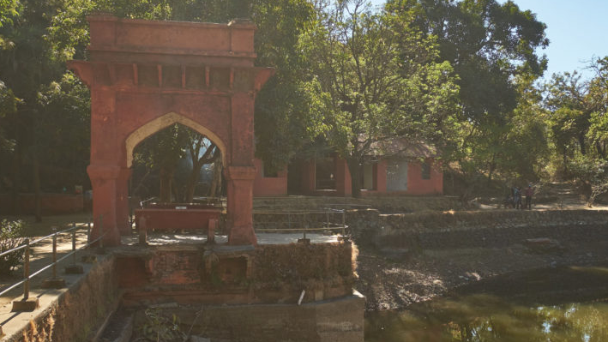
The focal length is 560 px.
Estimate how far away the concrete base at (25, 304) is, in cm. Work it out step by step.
Edges: (12, 306), (39, 304)
Actual size: about 29.7 cm
Size in pixels = sqrt((39 - 12)^2 + (306 - 304)^2) = 27 px
Depth = focal length * actual size / size in pixels = 560 * 29.7 / 27 = 616.0 cm
